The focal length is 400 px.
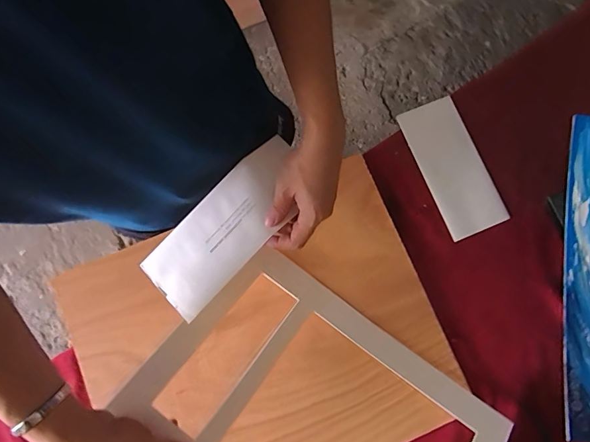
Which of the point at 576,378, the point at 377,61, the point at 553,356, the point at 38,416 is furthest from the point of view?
the point at 377,61

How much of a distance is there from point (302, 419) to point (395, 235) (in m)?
0.289

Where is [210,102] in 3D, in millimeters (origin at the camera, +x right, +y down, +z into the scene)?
(-89, -128, 434)

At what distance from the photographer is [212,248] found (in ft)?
1.606

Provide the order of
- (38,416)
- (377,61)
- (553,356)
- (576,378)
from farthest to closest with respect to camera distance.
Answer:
(377,61), (553,356), (576,378), (38,416)

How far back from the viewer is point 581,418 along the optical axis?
43.7 centimetres

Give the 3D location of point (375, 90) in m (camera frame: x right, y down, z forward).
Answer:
(0.296, -0.475, 1.423)

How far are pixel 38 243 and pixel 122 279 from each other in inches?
40.75

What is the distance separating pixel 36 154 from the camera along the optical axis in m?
0.319

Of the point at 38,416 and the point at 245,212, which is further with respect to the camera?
the point at 245,212

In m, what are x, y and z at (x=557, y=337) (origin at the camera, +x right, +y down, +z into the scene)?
(0.378, 0.167, 0.544)

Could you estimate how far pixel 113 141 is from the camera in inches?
13.90

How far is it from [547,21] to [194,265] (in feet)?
5.257

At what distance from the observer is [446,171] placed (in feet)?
1.968

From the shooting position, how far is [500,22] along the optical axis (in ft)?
4.622

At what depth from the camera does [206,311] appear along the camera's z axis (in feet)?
1.887

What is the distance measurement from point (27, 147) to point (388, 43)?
139.0 cm

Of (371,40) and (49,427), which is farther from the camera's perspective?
(371,40)

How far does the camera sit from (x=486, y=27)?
1435mm

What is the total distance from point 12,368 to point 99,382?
0.677 ft

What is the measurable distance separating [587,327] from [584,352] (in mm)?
30

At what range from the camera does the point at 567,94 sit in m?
0.706
